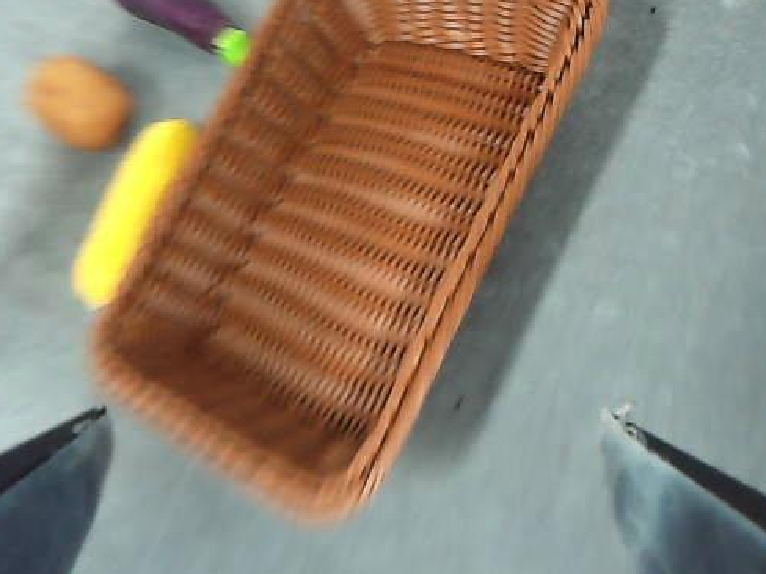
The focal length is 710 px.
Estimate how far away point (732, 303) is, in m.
0.328
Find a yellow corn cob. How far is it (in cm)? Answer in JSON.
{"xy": [135, 206], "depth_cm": 43.8}
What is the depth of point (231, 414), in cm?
34.9
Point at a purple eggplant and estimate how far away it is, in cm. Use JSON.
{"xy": [173, 5], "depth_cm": 49.0}
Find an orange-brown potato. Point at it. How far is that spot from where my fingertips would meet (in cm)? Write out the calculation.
Where the fingertips would meet: pixel (371, 427), depth ≈ 13.4 cm
Orange-brown potato: pixel (82, 101), depth ≈ 47.9 cm
Forward = object depth - fingertip depth = 47.9 - 13.4 = 34.5 cm
Right of the fingertips ≈ -19.5 cm
Down from the fingertips ≈ -15.4 cm
Total distance = √(forward² + right² + down²) = √(34.5² + (-19.5)² + (-15.4)²) = 42.5 cm
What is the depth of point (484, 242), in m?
0.329
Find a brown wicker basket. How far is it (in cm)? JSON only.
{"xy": [360, 199], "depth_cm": 41.5}
